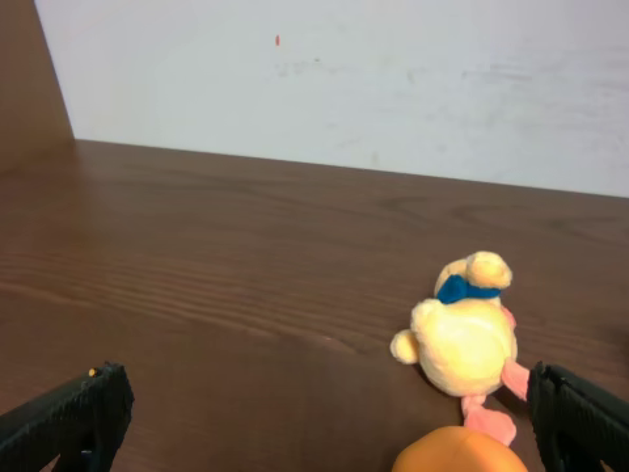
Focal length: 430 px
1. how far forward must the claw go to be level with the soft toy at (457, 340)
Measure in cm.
13.9 cm
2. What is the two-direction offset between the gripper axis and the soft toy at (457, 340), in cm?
right by 8.3 cm; down by 10.2 cm
